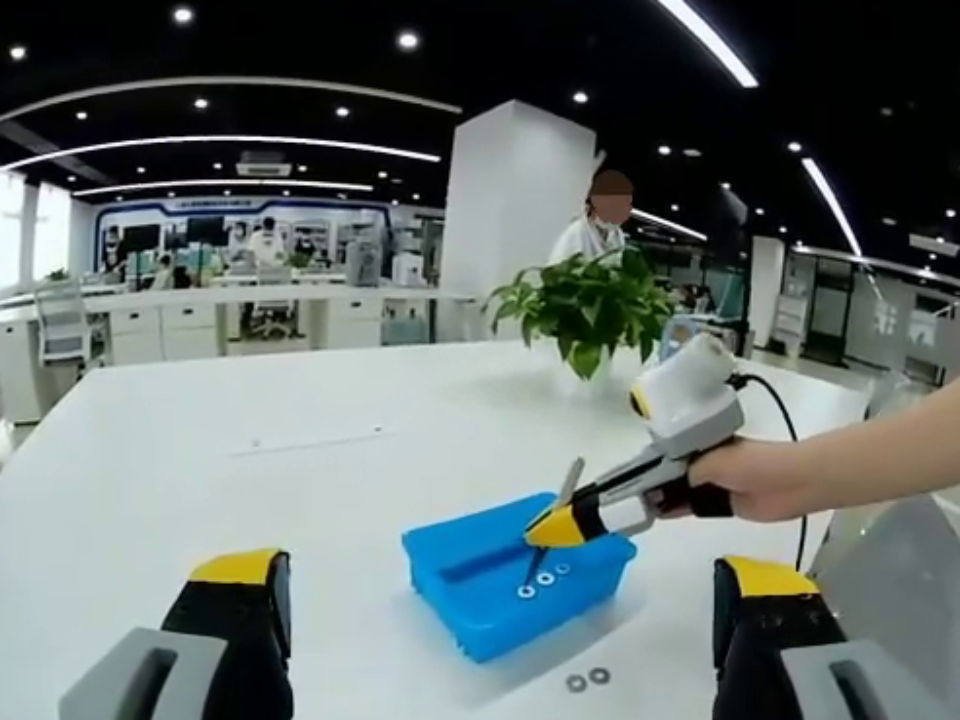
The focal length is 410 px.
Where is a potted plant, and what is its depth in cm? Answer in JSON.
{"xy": [598, 307], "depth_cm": 73.6}
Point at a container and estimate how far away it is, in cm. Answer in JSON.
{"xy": [469, 560], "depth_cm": 34.7}
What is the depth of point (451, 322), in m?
3.717
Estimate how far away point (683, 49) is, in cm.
199.5
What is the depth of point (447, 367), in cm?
103.7
